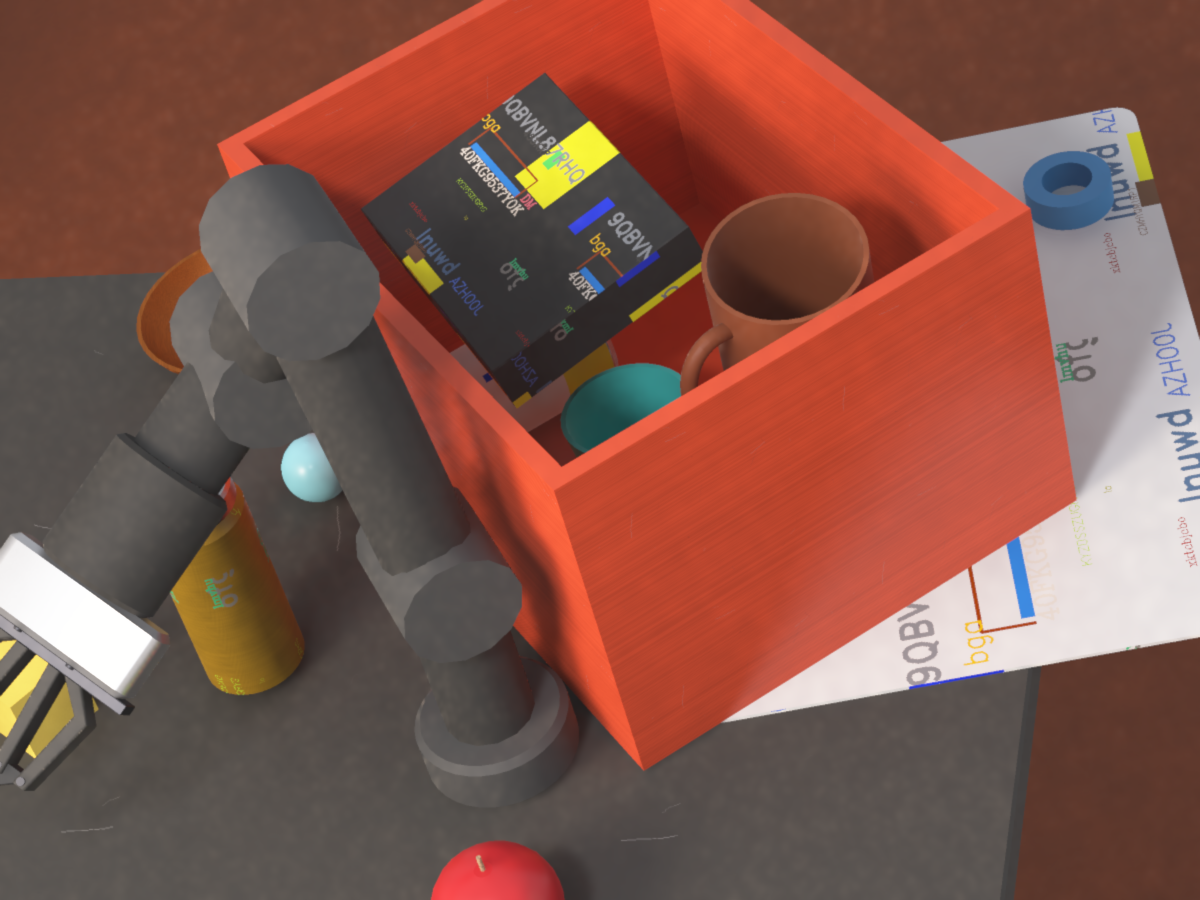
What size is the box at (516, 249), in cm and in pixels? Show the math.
Physical span ≈ 13.9 cm
Edge pixels: (437, 309), (630, 165)
Span in the image = √((630 - 437)² + (309 - 165)²) = 241 px
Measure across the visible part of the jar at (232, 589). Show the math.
Physical span ≈ 5.9 cm
Edge pixels: (179, 612), (275, 572)
Span in the image = √((275 - 179)² + (612 - 572)²) = 104 px
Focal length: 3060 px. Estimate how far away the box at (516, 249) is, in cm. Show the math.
Depth = focal length × physical span / span in the image = 3060 × 13.9 / 241 = 176.5 cm
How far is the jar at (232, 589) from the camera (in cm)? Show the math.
Depth = focal length × physical span / span in the image = 3060 × 5.9 / 104 = 173.6 cm
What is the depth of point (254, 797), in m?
1.737
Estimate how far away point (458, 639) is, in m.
1.605
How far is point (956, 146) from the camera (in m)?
2.015
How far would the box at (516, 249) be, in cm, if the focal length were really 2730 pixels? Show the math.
Depth = focal length × physical span / span in the image = 2730 × 13.9 / 241 = 157.5 cm
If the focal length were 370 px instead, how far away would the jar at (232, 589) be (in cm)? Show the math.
Depth = focal length × physical span / span in the image = 370 × 5.9 / 104 = 21.0 cm
